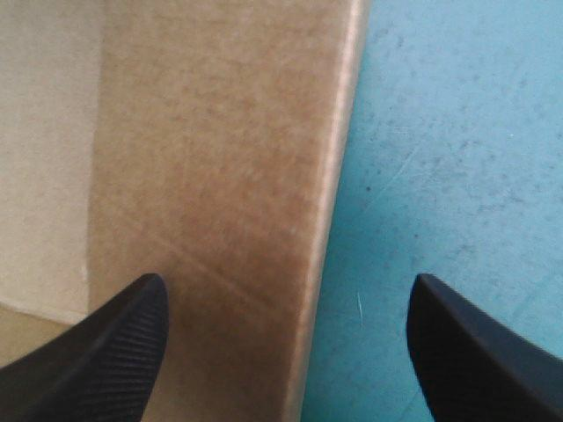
The estimated depth of the spot at pixel (x=39, y=166) from the camera is 239mm.
The estimated depth of the spot at pixel (x=428, y=233) from the camera is 209mm.
The estimated depth of the spot at pixel (x=516, y=343) from the camera is 84mm.
The estimated depth of the spot at pixel (x=561, y=93) from the camera is 199mm.
The estimated depth of the spot at pixel (x=69, y=377) from the camera is 71mm.
